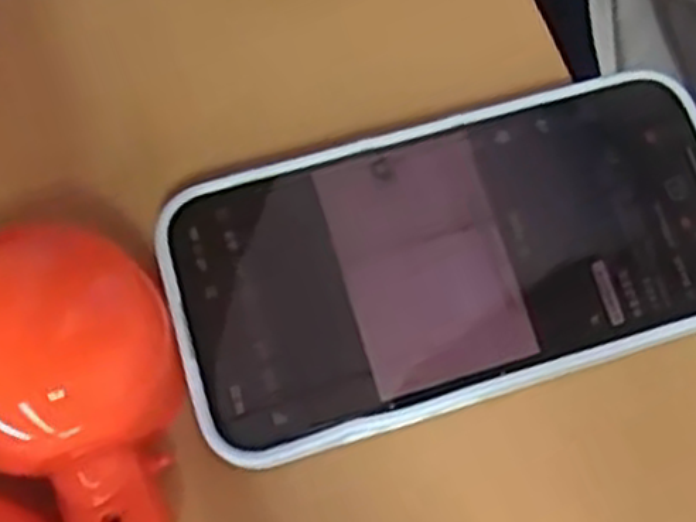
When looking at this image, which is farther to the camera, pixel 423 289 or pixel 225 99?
pixel 225 99

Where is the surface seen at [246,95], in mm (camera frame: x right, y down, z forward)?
(-28, -47, 300)

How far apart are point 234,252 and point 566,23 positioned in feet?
1.068

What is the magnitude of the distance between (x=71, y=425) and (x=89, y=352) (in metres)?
0.018

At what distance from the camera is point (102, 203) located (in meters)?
0.293

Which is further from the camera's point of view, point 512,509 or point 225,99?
point 225,99

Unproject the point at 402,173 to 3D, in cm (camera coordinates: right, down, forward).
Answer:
(1.5, -2.3, 27.7)

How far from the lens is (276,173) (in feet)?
0.910

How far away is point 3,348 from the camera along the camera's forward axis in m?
0.258

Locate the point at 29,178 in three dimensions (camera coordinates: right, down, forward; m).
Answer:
(-0.085, -0.022, 0.289)

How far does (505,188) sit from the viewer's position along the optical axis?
0.905 feet

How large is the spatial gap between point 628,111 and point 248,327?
0.119 m

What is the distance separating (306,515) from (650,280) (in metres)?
0.108

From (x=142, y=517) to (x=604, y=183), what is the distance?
146mm

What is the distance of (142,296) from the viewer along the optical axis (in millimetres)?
268

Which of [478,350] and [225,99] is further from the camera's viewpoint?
[225,99]

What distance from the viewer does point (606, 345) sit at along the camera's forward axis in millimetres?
261

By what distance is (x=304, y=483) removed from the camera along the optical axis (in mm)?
268

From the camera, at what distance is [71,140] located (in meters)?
0.289

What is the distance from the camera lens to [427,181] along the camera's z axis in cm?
27.7

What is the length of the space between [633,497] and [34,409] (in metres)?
0.151
